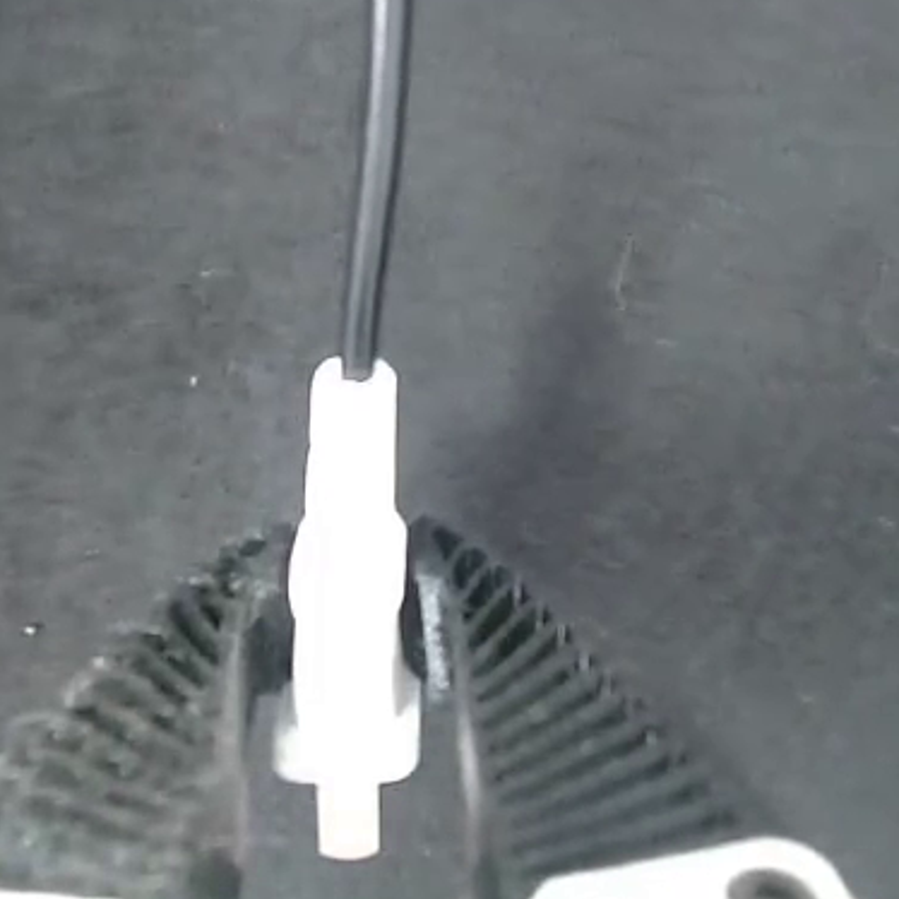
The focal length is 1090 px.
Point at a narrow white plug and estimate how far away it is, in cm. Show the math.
Location: (349, 715)
Opposite edges: (338, 856), (373, 372)
Span in the image = √((373 - 338)² + (856 - 372)²) = 485 px
Actual span ≈ 5.5 cm
Depth = focal length · actual span / span in the image = 1090 · 5.5 / 485 = 12.4 cm
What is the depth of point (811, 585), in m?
0.152
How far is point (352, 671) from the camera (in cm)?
11.6
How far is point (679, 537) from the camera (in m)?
0.151
